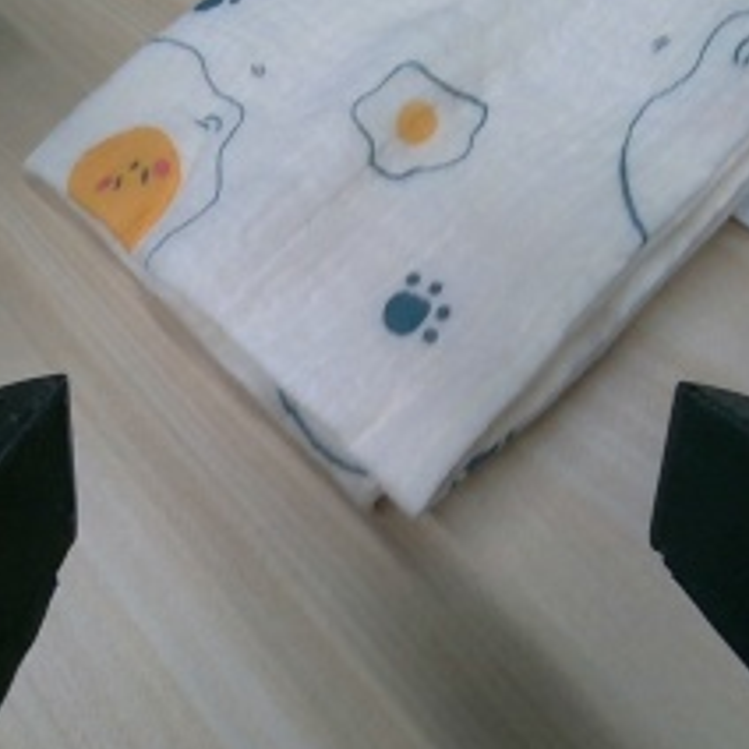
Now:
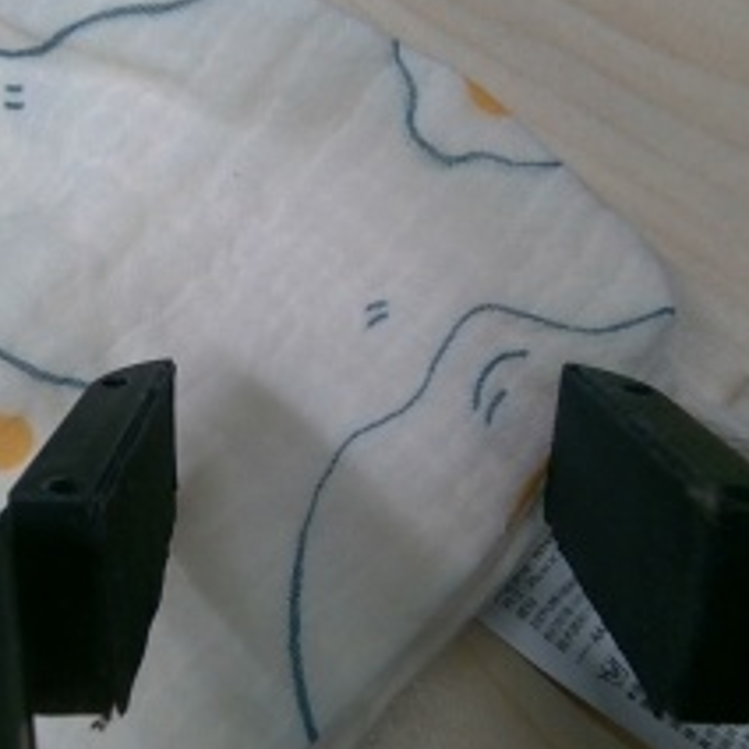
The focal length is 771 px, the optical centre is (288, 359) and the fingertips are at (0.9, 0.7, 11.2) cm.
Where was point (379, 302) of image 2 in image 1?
[662, 36]
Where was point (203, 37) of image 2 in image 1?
out of view
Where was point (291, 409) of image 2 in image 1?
[605, 101]
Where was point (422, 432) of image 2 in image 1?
[697, 82]
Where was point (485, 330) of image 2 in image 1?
[737, 24]
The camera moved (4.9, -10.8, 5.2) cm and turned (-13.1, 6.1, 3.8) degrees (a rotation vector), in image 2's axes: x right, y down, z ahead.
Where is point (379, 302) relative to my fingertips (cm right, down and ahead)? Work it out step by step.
Match in image 1: (662, 36)
Lens distortion: small
Corrected for the turn = (662, 36) rotated by (13.1, -6.1, -3.8) degrees = (578, -201)
Shift in y = -201 − 302 = -503 px
Pixels from centre = -201 − 359 = -560 px
Depth = (focal length × move down − pixels from centre × move ahead) ÷ shift = (771 × (-10.8) − (-560) × 5.2) ÷ (-503) = (-8326.8 − (-2912)) ÷ (-503) = -5414.8 ÷ (-503) = 10.8 cm
Right of the camera = (x − centre x) × depth ÷ focal length = (379 − 288) × 10.8 ÷ 771 = 1.3 cm
Down from the camera = (y − centre y) × depth ÷ focal length = (302 − 359) × 10.8 ÷ 771 = -0.8 cm
Offset = (right, down, depth) − fingertips = (1.3, -0.8, 10.8) − (0.9, 0.7, 11.2) = (0.4, -1.5, -0.4) cm
Would the fingertips close on that exact spot? maybe
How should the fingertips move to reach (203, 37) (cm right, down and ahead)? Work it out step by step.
Match in image 1: out of view, so can't triangulate
Depth by eye ≈ 11.6 cm
Right of the camera = (x − centre x) × depth ÷ focal length = (203 − 288) × 11.6 ÷ 771 = -1.3 cm
Down from the camera = (y − centre y) × depth ÷ focal length = (37 − 359) × 11.6 ÷ 771 = -4.8 cm
Offset = (right, down, depth) − fingertips = (-1.3, -4.8, 11.6) − (0.9, 0.7, 11.2) = (-2.2, -5.5, 0.4) cm
Would the fingertips close on that exact spot? no
